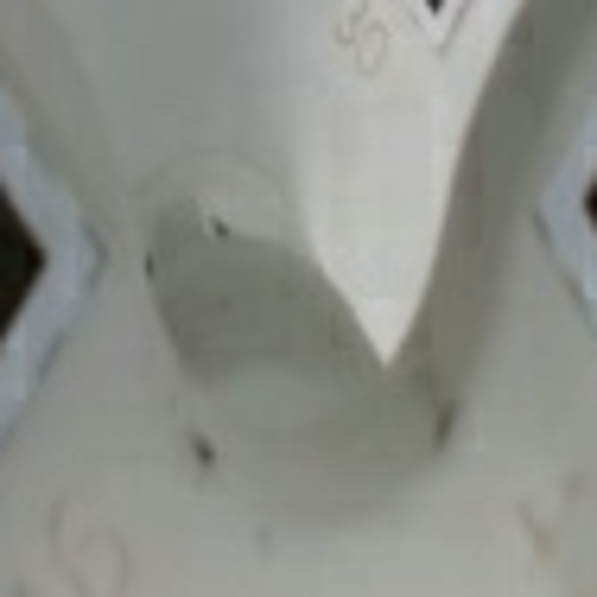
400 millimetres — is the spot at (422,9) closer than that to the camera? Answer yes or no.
Yes.
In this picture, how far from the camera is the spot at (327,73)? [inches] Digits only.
7.0
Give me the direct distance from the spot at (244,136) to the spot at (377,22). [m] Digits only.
0.026
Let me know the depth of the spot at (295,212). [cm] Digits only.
17.9
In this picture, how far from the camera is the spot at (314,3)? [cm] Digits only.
17.6
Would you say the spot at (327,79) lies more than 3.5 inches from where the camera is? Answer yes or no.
Yes.
